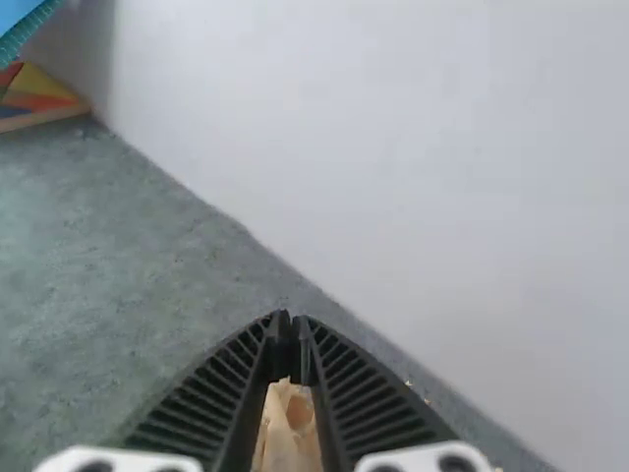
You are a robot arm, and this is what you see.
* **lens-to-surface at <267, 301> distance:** 41 cm
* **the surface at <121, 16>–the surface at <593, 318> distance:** 47 cm
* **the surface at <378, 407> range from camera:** 9 cm
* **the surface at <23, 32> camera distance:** 37 cm
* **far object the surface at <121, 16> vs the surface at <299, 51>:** the surface at <121, 16>
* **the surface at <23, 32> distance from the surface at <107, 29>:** 8 cm
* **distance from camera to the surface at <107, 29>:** 43 cm
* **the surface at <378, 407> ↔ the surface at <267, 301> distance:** 32 cm
